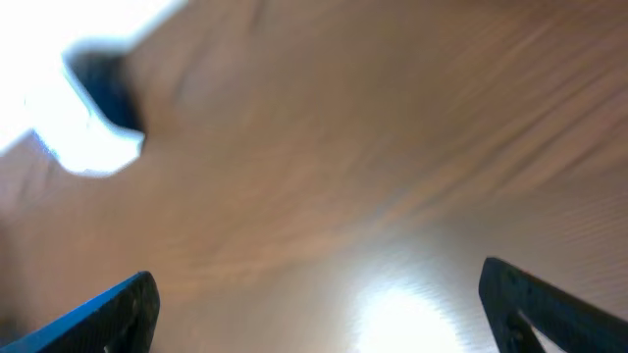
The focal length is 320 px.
### Which of pixel column 380, row 245 and pixel column 216, row 226 is the camera farther from?
pixel column 216, row 226

### Compute the depth of pixel column 548, row 315 in camera coordinates. A rough figure will do.
roughly 69 millimetres

### From this vantage point, how far off is pixel column 320, row 50? A rough figure will do.
roughly 335 millimetres

